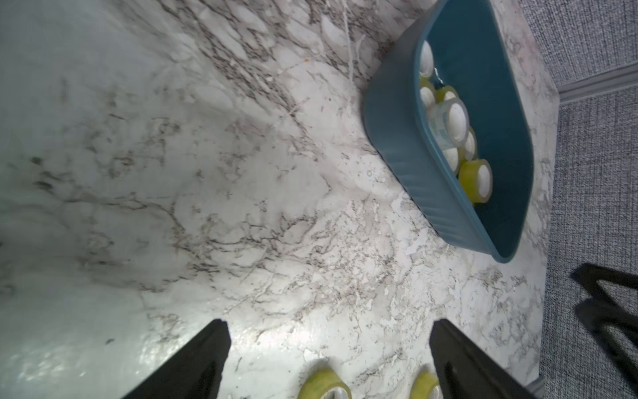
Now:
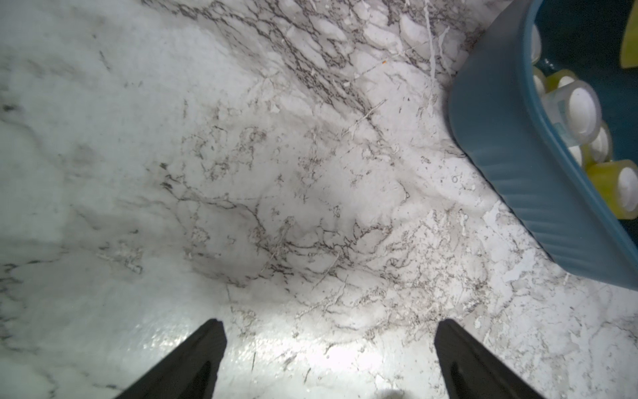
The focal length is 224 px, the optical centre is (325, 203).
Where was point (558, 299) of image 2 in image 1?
[442, 264]
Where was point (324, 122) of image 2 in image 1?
[247, 116]
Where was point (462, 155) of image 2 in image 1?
[375, 152]
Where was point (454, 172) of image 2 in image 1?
[369, 167]
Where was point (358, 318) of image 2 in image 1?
[287, 303]
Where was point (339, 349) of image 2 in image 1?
[269, 334]
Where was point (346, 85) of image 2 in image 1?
[269, 79]
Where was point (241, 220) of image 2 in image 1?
[153, 221]
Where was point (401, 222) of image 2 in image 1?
[324, 212]
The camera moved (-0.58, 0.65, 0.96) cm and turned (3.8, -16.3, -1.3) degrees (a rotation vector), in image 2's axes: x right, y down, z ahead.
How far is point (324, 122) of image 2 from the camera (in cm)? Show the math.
In image 1: (247, 116)
Lens distortion: small
With the camera's turn undone = (247, 116) rotated by (-3.8, 16.3, 1.3) degrees = (316, 136)
Shift in y = 136 - 122 = 14 px
Pixels from centre = 136 - 203 = -67 px
Depth = (focal length * move down - pixels from centre * move ahead) / shift = (224 * 0.65 - (-67) * 0.96) / 14 = (145.6 - (-64.32)) / 14 = 209.92 / 14 = 15.0 cm
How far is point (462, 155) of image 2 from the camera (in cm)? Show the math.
In image 1: (375, 152)
Lens distortion: small
With the camera's turn undone = (375, 152) rotated by (-3.8, 16.3, 1.3) degrees = (448, 165)
Shift in x = 448 - 462 = -14 px
Pixels from centre = 448 - 325 = 123 px
Depth = (focal length * move right - pixels from centre * move ahead) / shift = (224 * (-0.58) - 123 * 0.96) / (-14) = (-129.92 - 118.08) / (-14) = -248 / (-14) = 17.7 cm
